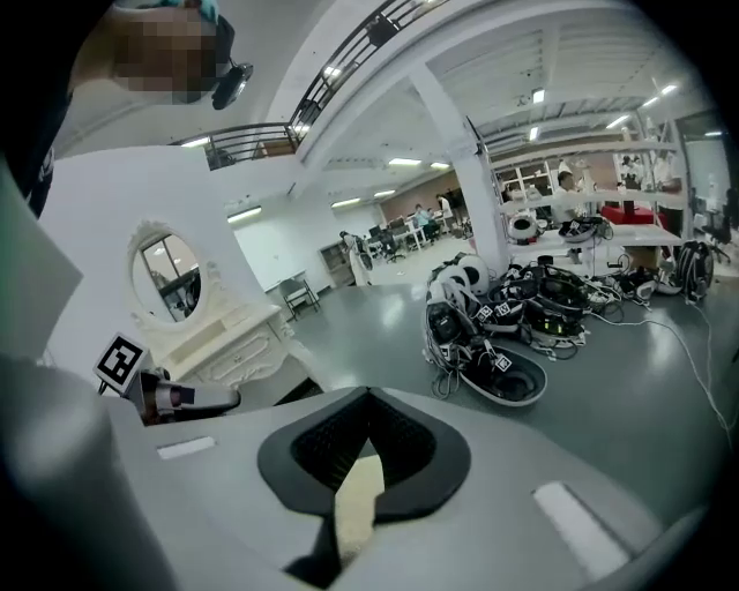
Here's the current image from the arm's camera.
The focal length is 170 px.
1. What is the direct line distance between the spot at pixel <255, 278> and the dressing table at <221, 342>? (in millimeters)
About 498mm apart.
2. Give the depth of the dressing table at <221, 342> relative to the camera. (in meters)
I'd say 0.631m.
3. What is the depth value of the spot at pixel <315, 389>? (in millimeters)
Maybe 1241mm.
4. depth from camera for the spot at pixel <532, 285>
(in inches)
It's about 40.0in away.
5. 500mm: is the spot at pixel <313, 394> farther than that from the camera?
Yep
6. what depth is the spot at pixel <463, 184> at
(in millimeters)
About 1317mm.
